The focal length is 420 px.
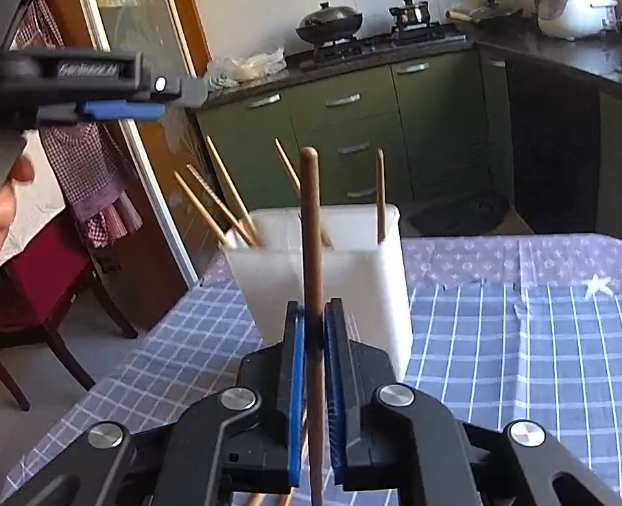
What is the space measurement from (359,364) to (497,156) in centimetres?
192.3

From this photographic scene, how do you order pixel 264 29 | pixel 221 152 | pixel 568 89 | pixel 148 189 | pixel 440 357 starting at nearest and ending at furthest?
pixel 440 357, pixel 568 89, pixel 148 189, pixel 221 152, pixel 264 29

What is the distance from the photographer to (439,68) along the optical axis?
1.63 metres

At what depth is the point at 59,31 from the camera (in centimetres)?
106.3

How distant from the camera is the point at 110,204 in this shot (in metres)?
1.38

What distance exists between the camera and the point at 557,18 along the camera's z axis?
1.17m

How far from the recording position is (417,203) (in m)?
2.00

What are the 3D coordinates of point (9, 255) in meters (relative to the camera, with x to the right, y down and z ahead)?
(-0.841, 0.026, 0.967)

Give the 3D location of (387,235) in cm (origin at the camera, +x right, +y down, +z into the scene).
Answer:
(5.5, -1.2, 30.2)

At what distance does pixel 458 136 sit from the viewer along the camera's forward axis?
1.80 metres

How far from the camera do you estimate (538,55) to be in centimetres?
107.3

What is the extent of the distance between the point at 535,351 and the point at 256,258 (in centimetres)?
27.3

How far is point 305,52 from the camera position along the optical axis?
2070 mm

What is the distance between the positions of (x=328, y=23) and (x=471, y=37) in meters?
0.64

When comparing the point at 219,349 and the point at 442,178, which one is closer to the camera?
the point at 219,349

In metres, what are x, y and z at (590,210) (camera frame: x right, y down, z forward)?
(0.817, -0.106, 1.039)

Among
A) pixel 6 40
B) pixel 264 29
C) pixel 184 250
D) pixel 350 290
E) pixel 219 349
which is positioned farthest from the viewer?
pixel 264 29

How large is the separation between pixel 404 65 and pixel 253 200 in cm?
94.1

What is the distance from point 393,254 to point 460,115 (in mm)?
1667

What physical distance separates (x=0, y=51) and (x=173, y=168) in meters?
1.48

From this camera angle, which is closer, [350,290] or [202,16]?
[350,290]

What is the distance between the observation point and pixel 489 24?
1640 mm

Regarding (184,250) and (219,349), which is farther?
(184,250)
